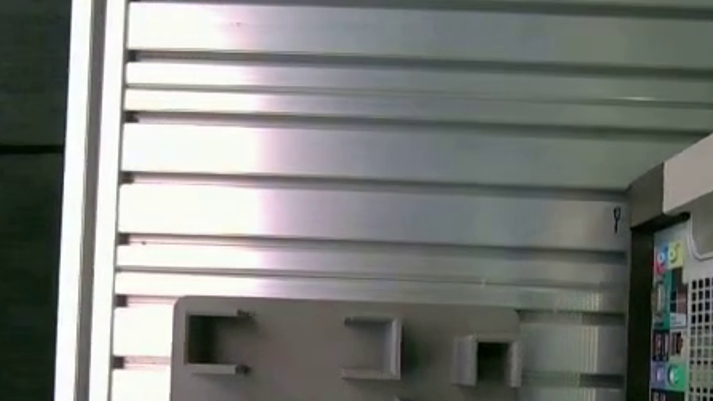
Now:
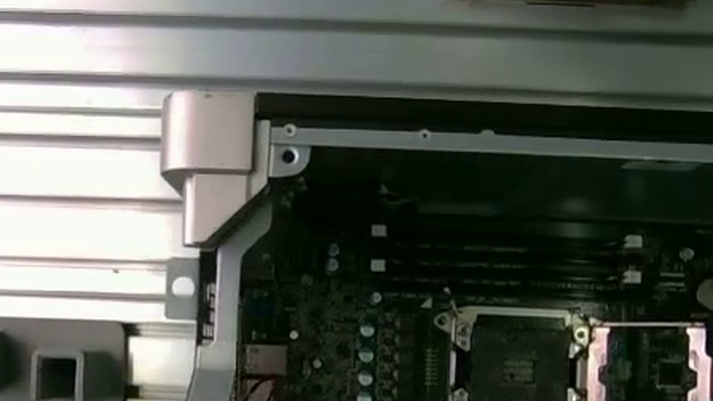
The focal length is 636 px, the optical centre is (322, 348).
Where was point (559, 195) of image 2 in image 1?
out of view
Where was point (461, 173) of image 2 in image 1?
out of view
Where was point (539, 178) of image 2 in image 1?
out of view
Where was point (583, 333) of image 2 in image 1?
out of view
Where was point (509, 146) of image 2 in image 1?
out of view
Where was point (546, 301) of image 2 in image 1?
out of view
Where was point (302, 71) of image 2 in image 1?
[692, 58]
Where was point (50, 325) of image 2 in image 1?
[446, 310]
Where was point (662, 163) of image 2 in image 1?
out of view
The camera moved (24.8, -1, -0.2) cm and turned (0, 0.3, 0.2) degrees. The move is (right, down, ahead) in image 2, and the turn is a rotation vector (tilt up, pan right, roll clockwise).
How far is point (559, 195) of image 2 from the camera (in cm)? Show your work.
In image 1: out of view, so can't triangulate
Depth by eye: about 31.5 cm
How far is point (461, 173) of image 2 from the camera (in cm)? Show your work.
In image 1: out of view, so can't triangulate
Depth by eye: about 27.4 cm
